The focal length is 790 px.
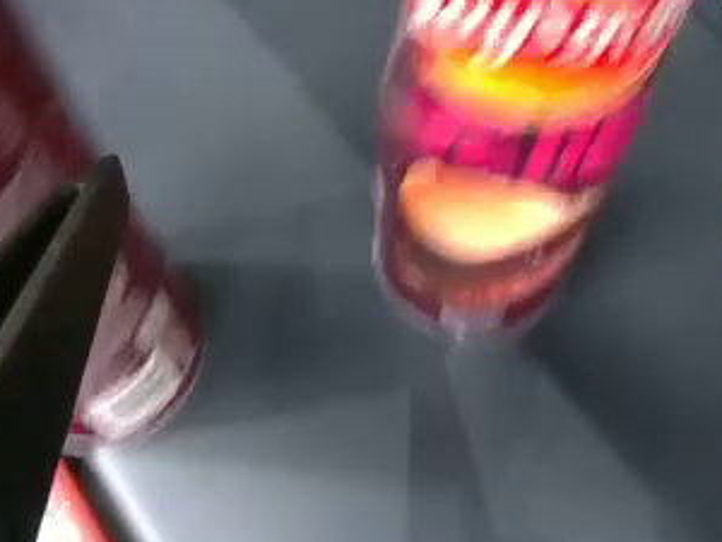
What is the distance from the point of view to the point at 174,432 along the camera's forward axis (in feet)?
0.825

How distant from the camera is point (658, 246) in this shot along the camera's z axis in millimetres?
276

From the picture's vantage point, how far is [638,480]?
246 millimetres

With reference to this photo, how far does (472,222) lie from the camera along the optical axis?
0.590ft

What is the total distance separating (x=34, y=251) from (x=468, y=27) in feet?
0.230

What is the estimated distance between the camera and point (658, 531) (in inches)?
9.45

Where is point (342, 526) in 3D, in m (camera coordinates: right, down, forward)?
(-0.005, 0.075, 0.240)

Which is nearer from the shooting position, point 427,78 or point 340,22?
point 427,78

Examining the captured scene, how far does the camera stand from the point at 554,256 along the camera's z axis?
0.666ft

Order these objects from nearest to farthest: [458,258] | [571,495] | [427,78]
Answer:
[427,78]
[458,258]
[571,495]

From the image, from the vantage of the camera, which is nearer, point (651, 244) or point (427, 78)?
point (427, 78)

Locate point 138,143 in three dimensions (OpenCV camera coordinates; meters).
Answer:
(-0.084, -0.048, 0.297)

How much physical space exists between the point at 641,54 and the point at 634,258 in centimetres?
16.1

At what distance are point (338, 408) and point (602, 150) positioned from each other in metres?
0.134

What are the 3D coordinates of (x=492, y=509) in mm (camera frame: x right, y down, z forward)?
(39, 71, 242)

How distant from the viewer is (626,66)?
125 millimetres

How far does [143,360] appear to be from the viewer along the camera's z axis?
212mm

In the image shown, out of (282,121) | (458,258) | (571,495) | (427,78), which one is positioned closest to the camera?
(427,78)

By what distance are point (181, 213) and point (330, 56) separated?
8.8cm

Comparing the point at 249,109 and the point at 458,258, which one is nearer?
the point at 458,258

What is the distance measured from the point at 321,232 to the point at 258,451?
7.8cm

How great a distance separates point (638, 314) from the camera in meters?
0.267

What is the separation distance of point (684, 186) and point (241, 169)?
0.162 meters
